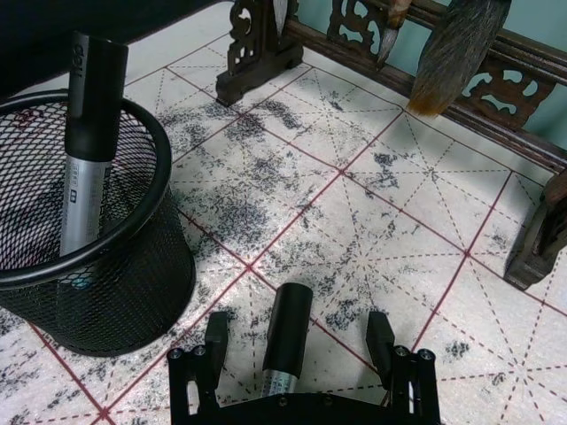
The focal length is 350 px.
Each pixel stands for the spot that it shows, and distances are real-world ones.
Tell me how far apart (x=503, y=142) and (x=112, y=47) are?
0.710 ft

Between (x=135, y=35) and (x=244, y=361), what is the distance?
0.331 metres

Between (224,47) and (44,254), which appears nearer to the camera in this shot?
(44,254)

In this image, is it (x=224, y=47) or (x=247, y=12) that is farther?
(x=224, y=47)

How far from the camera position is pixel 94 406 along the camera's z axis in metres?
0.162

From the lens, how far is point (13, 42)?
331 millimetres

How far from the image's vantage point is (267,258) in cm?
21.3

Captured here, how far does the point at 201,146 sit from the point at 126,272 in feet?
0.505

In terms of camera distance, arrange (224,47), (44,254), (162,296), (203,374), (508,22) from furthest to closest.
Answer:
(224,47), (508,22), (44,254), (162,296), (203,374)

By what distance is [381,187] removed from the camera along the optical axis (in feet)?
0.825

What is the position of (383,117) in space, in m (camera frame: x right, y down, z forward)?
(0.087, -0.081, 0.297)

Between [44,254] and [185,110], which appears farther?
[185,110]

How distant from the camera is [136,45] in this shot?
13.34 inches

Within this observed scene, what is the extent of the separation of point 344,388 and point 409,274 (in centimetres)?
7.9

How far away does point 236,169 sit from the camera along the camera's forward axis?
25.3 cm

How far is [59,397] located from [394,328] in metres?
0.172

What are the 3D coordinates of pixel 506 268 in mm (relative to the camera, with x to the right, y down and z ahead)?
(143, 36, 219)

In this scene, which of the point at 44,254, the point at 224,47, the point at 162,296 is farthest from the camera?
the point at 224,47

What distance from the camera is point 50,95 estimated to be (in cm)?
14.6

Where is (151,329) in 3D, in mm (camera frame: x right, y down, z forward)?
(-65, 59, 174)

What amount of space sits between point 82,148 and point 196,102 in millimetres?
176

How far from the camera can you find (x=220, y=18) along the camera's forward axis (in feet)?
1.231

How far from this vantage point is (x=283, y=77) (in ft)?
1.058
